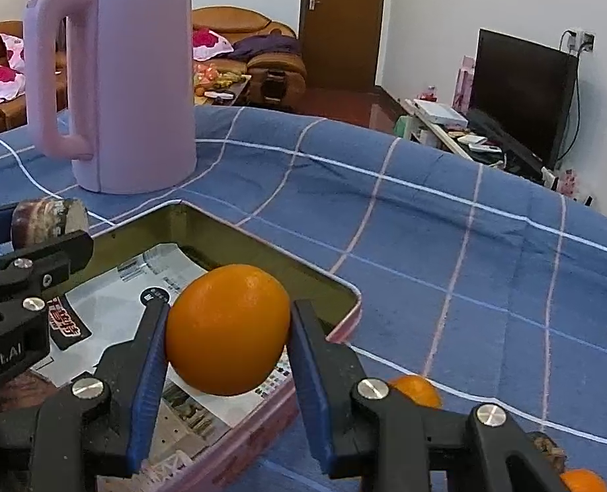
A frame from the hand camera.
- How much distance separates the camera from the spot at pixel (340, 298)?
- The distance from the camera to the spot at pixel (340, 298) is 220 mm.
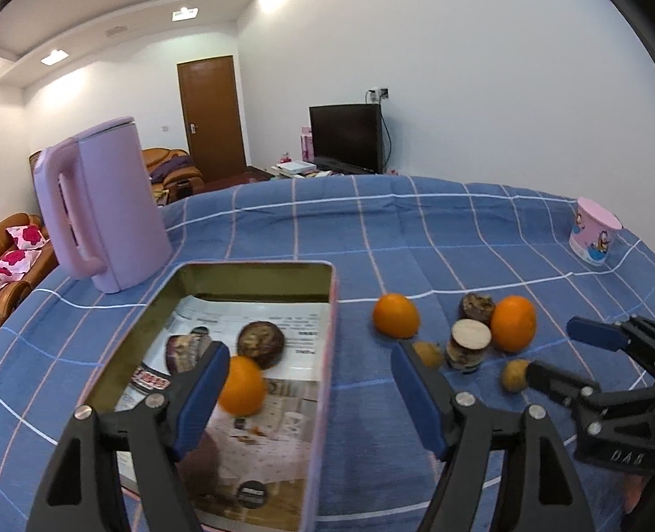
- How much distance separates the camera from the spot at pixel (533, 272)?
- The distance from the camera to the spot at pixel (533, 272) is 275 mm.
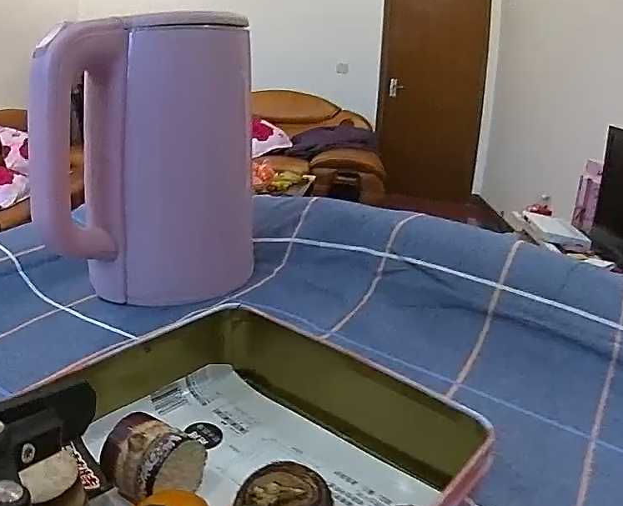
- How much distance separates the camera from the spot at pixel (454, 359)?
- The distance from the camera to the spot at pixel (454, 359) is 310 mm.
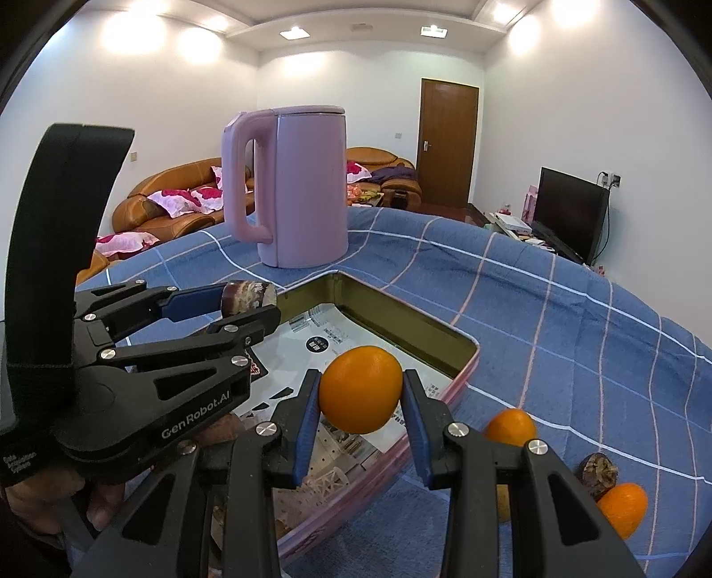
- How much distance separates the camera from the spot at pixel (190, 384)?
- The distance from the camera to the spot at pixel (190, 384) is 83 mm.
